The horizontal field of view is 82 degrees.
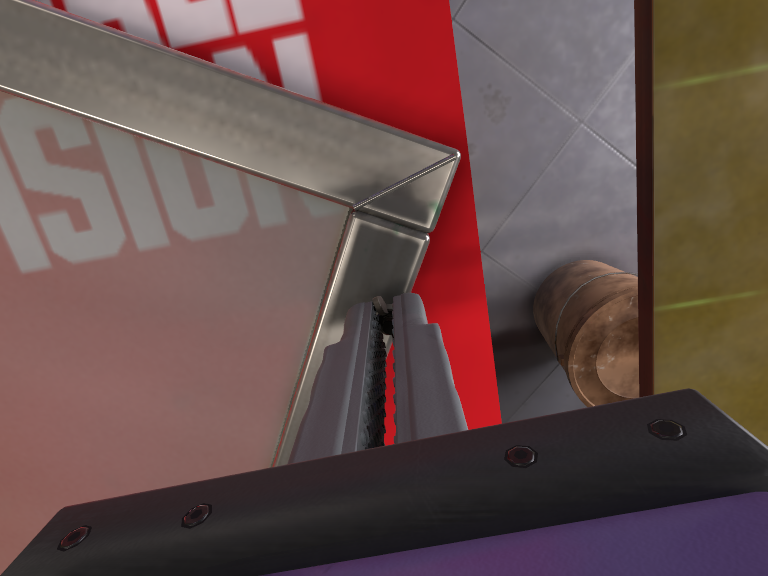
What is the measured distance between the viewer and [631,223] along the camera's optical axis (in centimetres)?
117.2

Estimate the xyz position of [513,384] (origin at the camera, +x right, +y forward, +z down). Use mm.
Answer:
(390, 1326, 290)

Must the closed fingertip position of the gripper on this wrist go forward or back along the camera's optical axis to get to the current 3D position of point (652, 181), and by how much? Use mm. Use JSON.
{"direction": "forward", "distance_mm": 21}

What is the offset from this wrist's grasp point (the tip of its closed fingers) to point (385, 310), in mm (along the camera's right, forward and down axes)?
(-2, -4, -6)

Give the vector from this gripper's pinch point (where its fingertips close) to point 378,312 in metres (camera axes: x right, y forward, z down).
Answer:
(-0.004, -0.008, -0.005)

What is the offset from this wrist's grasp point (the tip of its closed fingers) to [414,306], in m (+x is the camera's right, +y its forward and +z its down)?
(0.009, -0.022, -0.008)

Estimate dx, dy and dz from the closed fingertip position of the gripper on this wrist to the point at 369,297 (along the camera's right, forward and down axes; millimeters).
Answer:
(-9, 9, -11)

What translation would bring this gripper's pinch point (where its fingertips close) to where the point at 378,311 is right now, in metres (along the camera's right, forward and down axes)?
(-0.004, -0.009, -0.006)

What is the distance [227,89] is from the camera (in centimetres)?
16.9

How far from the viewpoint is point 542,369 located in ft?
4.295

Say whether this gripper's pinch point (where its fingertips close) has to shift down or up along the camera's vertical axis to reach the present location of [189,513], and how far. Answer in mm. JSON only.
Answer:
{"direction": "down", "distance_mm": 20}

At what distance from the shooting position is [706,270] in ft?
0.715

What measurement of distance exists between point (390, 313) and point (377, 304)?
0.040 feet

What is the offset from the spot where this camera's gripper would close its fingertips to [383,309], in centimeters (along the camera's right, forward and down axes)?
(-0.2, -0.8, -0.7)

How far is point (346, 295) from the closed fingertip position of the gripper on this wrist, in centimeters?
2.4

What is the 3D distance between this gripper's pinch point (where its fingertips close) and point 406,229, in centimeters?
4.1

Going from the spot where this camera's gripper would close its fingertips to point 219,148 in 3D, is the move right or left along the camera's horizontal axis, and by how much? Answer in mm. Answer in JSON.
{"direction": "left", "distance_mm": 68}

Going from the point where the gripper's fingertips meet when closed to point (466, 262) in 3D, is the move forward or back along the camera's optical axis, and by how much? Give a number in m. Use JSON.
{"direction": "forward", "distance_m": 0.030}
